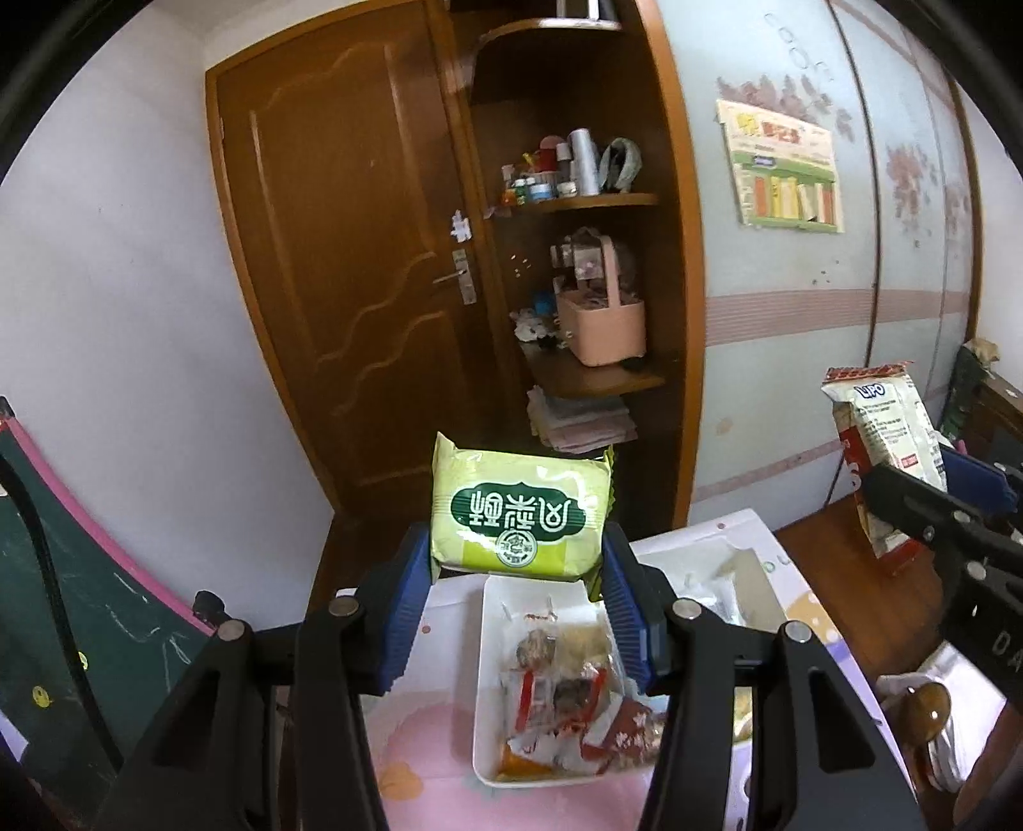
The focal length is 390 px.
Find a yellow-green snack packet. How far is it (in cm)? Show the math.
Position in the image: (517, 511)
Endpoints: (432, 499), (604, 525)
Size in the image = √((604 - 432)² + (525 - 499)²) = 174 px
True size ≈ 5.0 cm
Distance from the camera = focal length · true size / size in the image = 390 · 5.0 / 174 = 11.2 cm
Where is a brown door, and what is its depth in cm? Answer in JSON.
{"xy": [358, 268], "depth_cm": 117.6}
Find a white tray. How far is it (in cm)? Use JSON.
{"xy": [492, 613], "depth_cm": 40.7}
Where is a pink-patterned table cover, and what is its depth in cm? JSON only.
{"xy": [421, 753], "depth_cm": 31.5}
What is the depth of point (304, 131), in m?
0.887
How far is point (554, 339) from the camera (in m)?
1.124
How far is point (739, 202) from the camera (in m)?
0.617
